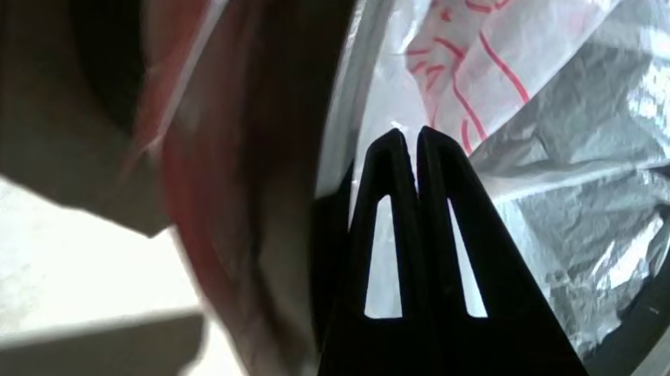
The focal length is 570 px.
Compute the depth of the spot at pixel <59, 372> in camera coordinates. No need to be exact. I'd say 410mm.
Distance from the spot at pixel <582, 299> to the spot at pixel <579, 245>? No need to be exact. approx 22mm
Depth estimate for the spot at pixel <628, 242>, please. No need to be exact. Roughly 237mm.
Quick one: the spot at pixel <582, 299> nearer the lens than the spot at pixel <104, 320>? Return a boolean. true
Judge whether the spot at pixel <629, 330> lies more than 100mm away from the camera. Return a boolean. true
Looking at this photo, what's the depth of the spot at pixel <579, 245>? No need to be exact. Approximately 235mm.
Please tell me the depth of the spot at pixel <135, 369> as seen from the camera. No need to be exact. The camera is 447mm from the spot at pixel <135, 369>.
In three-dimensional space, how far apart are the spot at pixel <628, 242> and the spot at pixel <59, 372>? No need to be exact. Best guess: 378mm.
